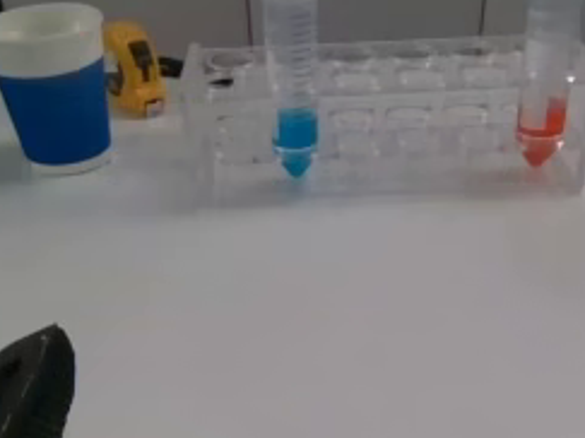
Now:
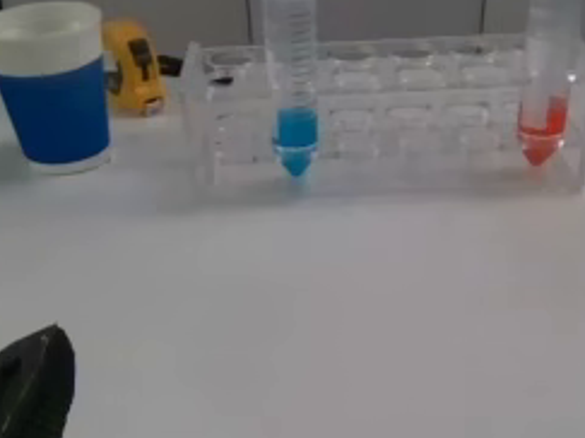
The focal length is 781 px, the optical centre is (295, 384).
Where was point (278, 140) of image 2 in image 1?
[278, 141]
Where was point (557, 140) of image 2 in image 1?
[556, 141]
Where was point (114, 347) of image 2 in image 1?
[115, 347]
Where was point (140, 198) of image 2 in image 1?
[141, 199]
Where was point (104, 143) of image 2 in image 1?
[105, 144]
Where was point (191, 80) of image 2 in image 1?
[191, 81]
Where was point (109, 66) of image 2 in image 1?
[110, 67]
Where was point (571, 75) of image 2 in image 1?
[570, 77]
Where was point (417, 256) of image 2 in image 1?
[417, 256]
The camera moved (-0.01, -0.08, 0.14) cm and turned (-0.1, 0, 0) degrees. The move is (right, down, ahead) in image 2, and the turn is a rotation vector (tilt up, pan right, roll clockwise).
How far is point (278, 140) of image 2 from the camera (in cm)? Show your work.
Same point in image 1: (278, 141)
Lens distortion: small
With the camera's turn undone = (278, 141) rotated by (0.1, 0, 0) degrees = (278, 140)
Shift in x = 278 - 278 = 0 px, too small to triangulate
Estimated depth ≈ 45.4 cm
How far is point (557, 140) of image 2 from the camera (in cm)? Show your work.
Same point in image 1: (556, 141)
Lens distortion: small
With the camera's turn undone = (556, 141) rotated by (0.1, 0, 0) degrees = (556, 140)
Shift in x = 556 - 557 = -1 px, too small to triangulate
Estimated depth ≈ 45.4 cm
